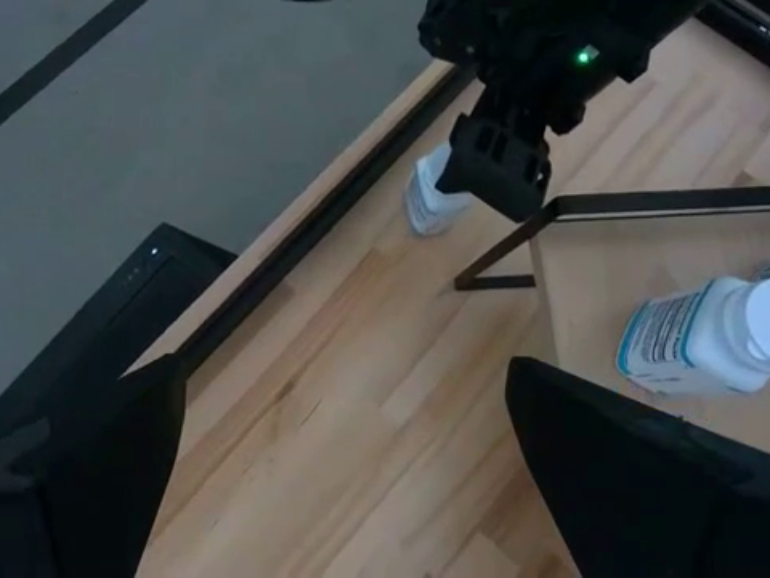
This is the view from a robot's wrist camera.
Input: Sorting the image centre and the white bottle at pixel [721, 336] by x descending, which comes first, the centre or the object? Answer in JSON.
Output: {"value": "the object"}
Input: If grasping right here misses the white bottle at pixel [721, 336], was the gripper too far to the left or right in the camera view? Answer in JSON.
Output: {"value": "left"}
